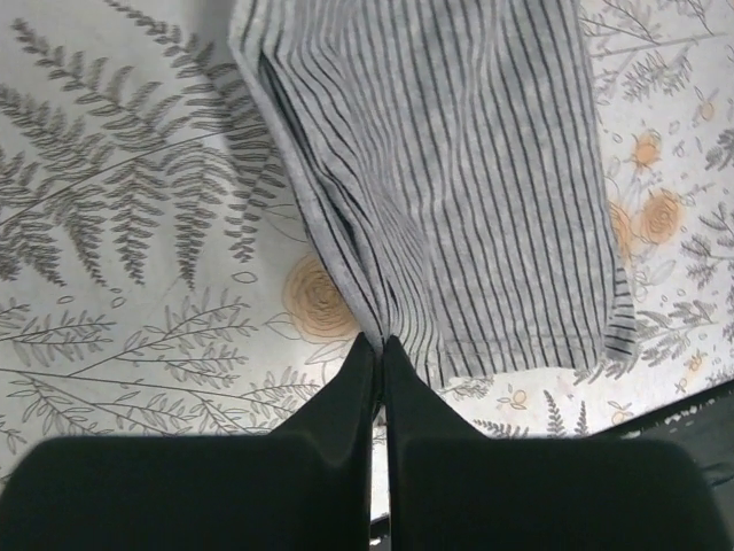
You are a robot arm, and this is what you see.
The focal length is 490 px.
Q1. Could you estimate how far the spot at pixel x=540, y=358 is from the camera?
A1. 23.9cm.

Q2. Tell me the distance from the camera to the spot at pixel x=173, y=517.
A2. 3.1cm.

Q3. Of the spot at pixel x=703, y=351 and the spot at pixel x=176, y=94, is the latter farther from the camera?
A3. No.

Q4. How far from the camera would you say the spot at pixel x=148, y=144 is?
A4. 18.0cm.

